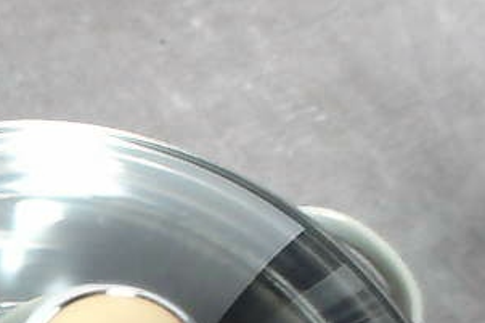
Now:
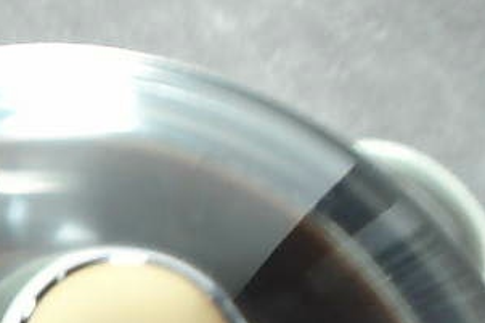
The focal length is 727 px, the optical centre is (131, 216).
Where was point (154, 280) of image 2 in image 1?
[142, 310]
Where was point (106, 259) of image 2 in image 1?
[104, 291]
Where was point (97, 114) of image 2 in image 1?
[78, 180]
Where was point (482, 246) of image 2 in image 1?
[409, 298]
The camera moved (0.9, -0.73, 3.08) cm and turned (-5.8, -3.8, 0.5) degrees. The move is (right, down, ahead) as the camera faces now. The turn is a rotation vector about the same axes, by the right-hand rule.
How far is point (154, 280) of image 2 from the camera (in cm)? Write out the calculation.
Same point in image 1: (142, 310)
Lens distortion: small
With the camera's turn undone = (142, 310) rotated by (5.8, 3.8, -0.5) degrees = (191, 236)
Shift in y = 236 - 280 = -44 px
Pixels from centre = 236 - 216 = 20 px
Depth = (focal length · move down - pixels from centre · move ahead) / shift = (727 · (-0.73) - 20 · 3.08) / (-44) = (-530.71 - 61.6) / (-44) = -592.31 / (-44) = 13.5 cm
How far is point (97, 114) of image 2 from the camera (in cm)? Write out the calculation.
Same point in image 1: (78, 180)
Lens distortion: small
With the camera's turn undone = (78, 180) rotated by (5.8, 3.8, -0.5) degrees = (125, 106)
Shift in x = 125 - 97 = 28 px
Pixels from centre = 125 - 131 = -6 px
Depth = (focal length · move right - pixels from centre · move ahead) / shift = (727 · 0.9 - (-6) · 3.08) / 28 = (654.3 - (-18.48)) / 28 = 672.78 / 28 = 24.0 cm
